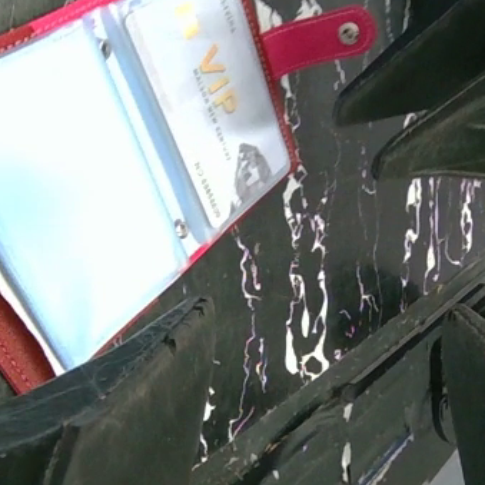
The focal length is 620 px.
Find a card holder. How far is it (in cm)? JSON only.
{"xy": [62, 175], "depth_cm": 18.6}
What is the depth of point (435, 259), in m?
0.47
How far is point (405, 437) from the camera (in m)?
0.46
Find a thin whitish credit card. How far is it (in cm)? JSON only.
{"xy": [188, 25], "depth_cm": 22.4}
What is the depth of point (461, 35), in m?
0.24
